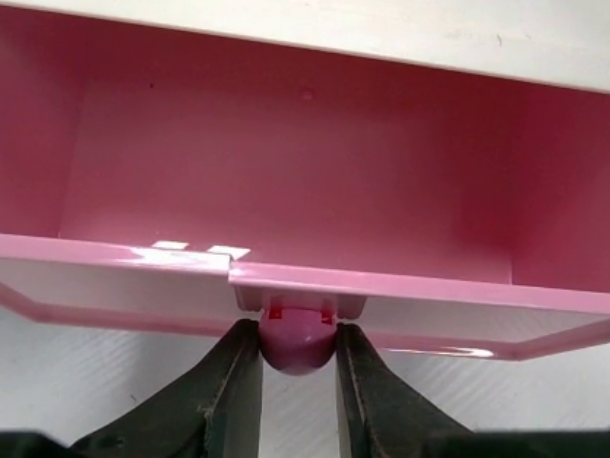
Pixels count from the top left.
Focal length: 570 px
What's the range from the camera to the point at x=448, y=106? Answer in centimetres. ~19.0 cm
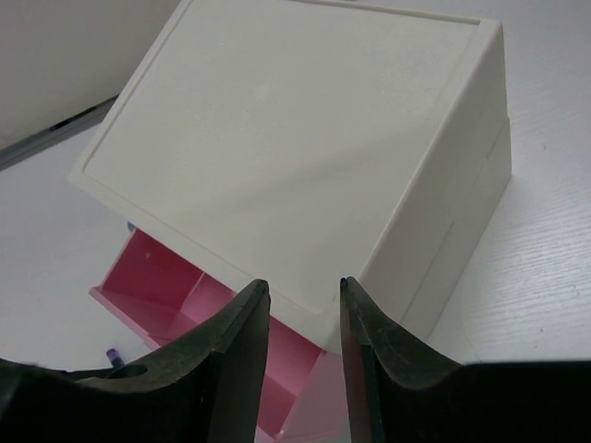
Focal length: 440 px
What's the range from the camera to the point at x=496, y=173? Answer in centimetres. ~28.7 cm
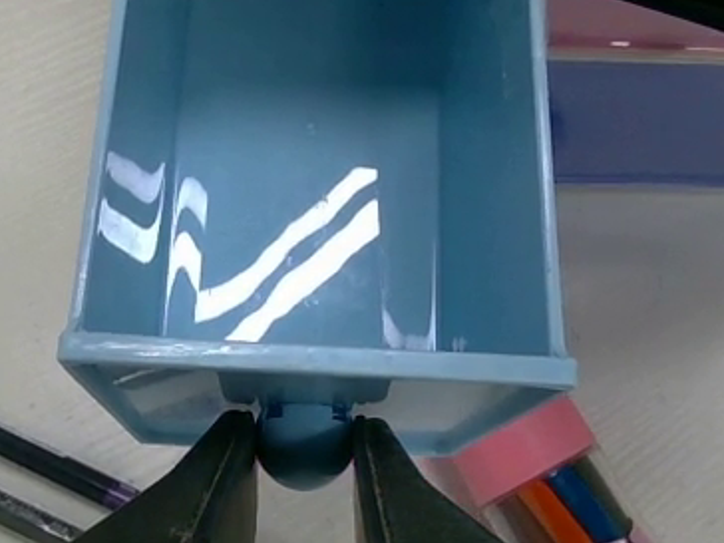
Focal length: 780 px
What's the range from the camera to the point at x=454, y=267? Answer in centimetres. ~17.5 cm
